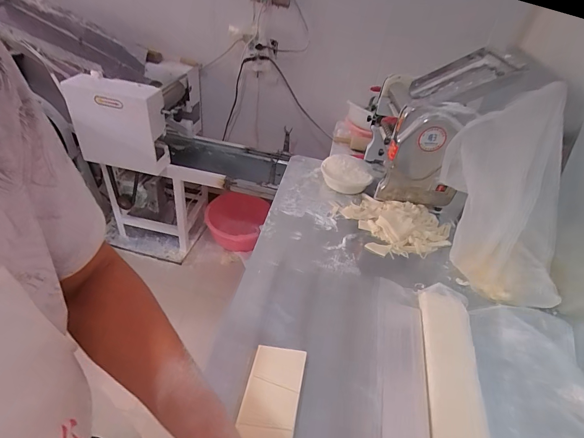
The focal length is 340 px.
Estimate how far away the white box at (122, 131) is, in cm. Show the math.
Edges: (71, 122), (166, 122)
Actual size ≈ 39.3 cm
Apparent size = 166 − 71 = 95 px
Distance from the camera = focal length × actual size / apparent size = 340 × 39.3 / 95 = 140.7 cm
